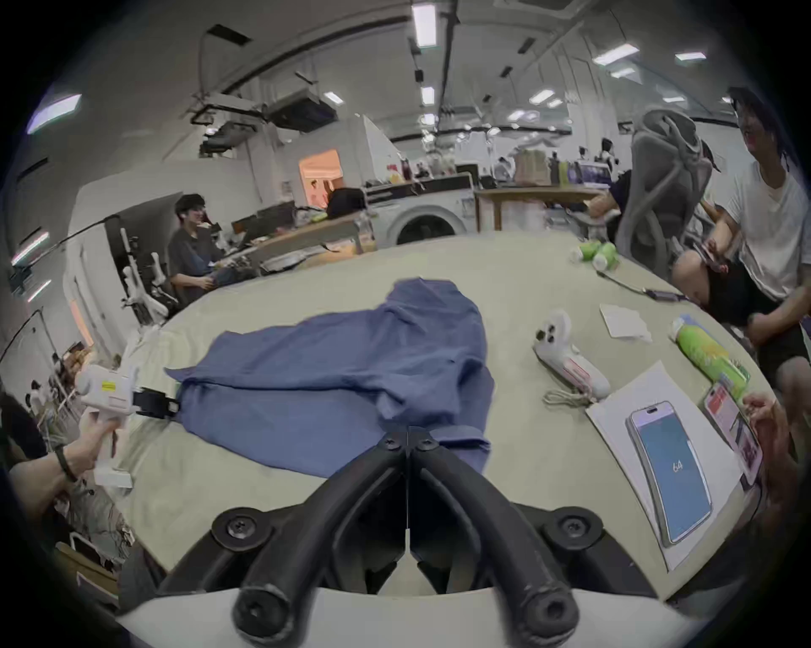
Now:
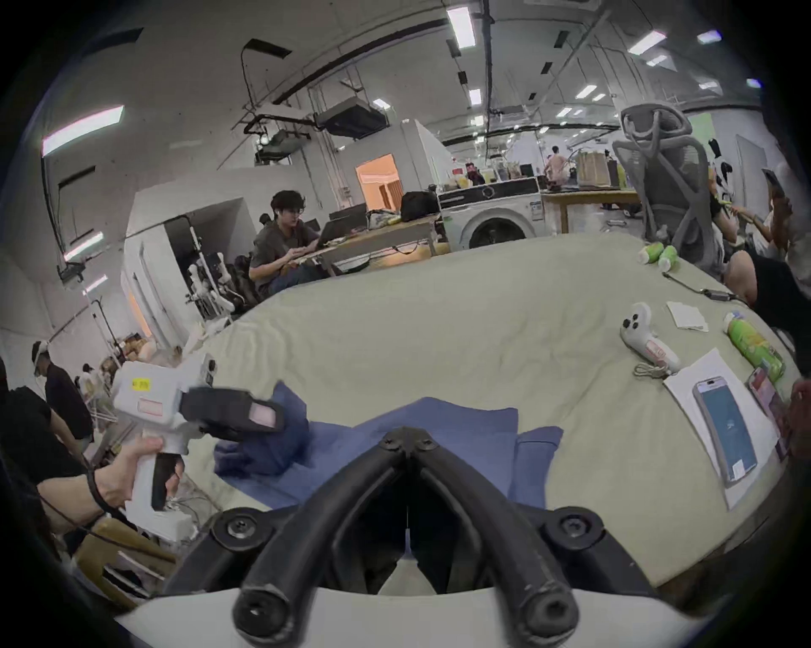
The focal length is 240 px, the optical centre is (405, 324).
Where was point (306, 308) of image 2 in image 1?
[219, 315]
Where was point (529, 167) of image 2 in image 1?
[473, 167]
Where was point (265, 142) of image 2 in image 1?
[211, 133]
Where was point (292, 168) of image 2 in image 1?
[234, 161]
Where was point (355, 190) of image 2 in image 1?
[296, 184]
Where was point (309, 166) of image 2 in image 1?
[252, 160]
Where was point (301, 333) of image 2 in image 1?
[207, 344]
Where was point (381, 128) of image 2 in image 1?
[329, 122]
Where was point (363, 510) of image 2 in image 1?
on the gripper
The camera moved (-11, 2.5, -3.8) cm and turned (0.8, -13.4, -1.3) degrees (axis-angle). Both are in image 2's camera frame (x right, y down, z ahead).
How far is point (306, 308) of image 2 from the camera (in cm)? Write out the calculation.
Match in image 1: (219, 315)
Lens distortion: too large to triangulate
Depth ≈ 89.7 cm
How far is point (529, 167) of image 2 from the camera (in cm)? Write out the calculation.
Match in image 1: (473, 167)
Lens distortion: too large to triangulate
Depth ≈ 572.0 cm
